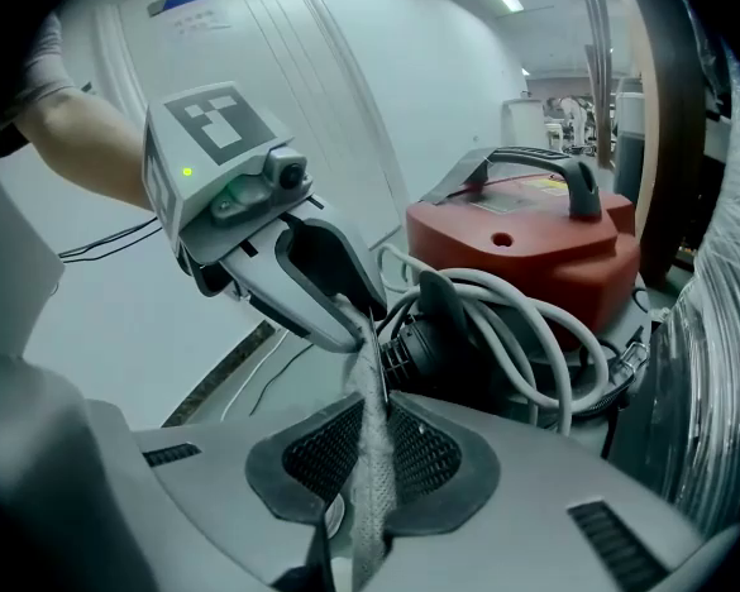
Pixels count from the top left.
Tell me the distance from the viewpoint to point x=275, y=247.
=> Roughly 0.105 metres.
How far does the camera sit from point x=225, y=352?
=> Roughly 0.791 metres.
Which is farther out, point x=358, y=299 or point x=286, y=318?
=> Point x=358, y=299.
